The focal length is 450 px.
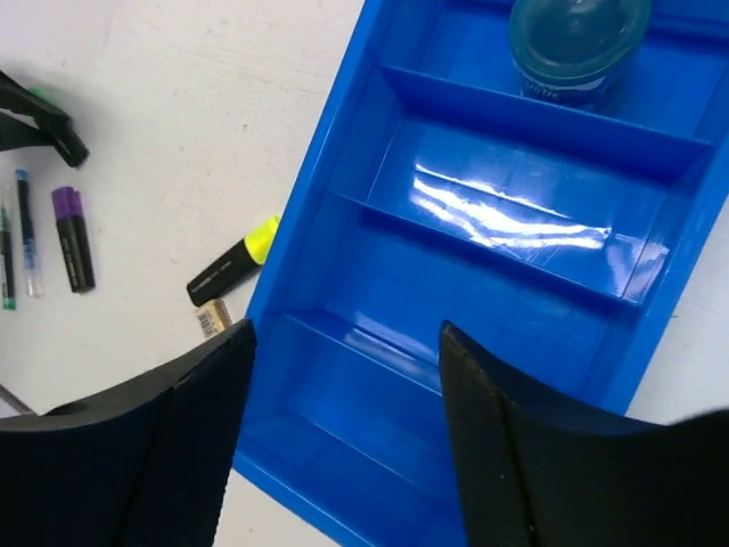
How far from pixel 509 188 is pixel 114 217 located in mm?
366

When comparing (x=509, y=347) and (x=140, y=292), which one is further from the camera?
(x=140, y=292)

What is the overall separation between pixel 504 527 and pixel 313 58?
361 millimetres

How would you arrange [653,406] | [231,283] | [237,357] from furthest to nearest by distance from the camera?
[231,283] > [653,406] > [237,357]

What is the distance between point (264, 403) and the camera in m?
0.309

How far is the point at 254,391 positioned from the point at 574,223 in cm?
22.9

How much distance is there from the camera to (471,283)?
29.8 cm

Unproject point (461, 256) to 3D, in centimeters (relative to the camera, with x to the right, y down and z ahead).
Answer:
(6.5, -1.6, 30.1)

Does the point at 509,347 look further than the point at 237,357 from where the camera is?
Yes

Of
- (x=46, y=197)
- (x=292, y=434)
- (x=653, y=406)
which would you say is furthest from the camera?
(x=46, y=197)

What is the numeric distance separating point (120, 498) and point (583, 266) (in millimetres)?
271

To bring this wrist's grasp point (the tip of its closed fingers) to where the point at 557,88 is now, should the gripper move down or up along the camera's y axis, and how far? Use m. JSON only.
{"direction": "up", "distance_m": 0.115}

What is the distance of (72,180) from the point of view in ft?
1.500

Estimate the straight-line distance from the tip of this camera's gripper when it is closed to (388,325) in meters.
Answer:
0.170

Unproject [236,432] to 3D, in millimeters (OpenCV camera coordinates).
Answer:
(-37, 44, 128)

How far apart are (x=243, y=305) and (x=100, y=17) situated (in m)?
0.350

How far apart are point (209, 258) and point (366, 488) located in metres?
0.228

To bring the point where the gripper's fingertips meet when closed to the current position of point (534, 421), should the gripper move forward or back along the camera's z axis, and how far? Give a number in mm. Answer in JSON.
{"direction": "back", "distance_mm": 79}

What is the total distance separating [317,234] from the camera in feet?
0.925

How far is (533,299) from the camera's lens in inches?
11.10

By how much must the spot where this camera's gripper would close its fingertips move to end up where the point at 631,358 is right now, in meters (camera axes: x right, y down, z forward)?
(0.122, 0.017, 0.042)

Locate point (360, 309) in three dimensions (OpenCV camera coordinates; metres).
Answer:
(-0.003, 0.021, 0.326)

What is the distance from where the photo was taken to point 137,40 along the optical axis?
43.3 centimetres

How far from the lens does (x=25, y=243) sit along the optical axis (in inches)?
18.50

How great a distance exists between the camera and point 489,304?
292 mm

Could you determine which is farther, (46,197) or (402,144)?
(46,197)

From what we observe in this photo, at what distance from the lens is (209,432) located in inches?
4.15
